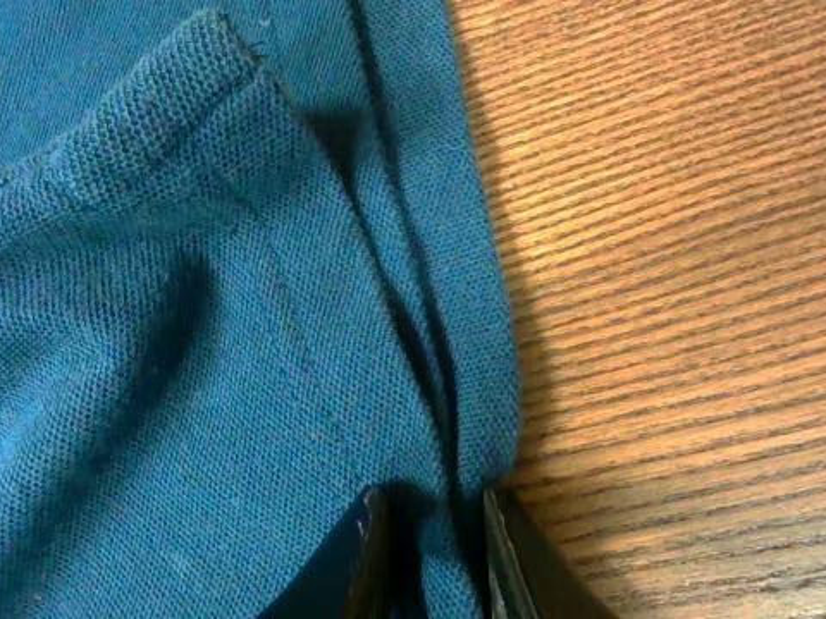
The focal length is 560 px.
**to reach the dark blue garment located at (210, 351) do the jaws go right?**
No

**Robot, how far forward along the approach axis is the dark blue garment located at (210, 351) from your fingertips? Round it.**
1in

